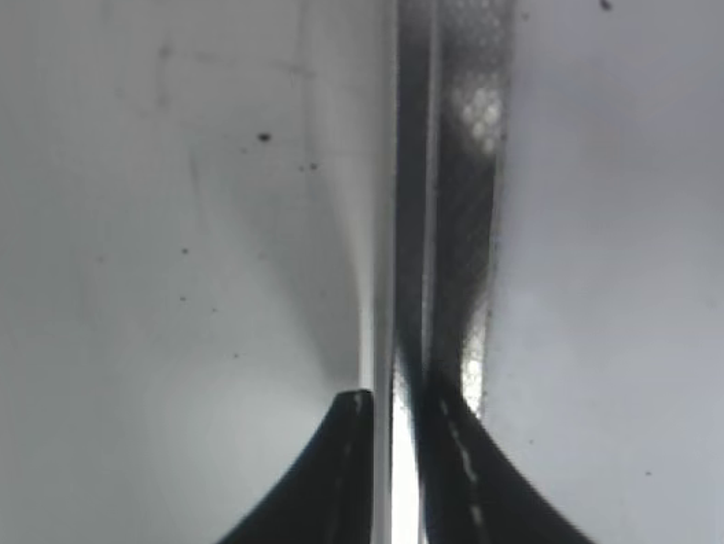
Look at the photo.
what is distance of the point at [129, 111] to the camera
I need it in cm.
10.0 cm
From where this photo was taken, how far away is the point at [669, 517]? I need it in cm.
13.4 cm
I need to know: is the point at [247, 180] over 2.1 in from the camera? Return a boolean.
true
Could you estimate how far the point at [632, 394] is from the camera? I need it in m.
0.122 m
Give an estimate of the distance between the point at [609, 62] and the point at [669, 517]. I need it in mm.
90 mm
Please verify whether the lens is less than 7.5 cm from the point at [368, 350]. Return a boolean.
false
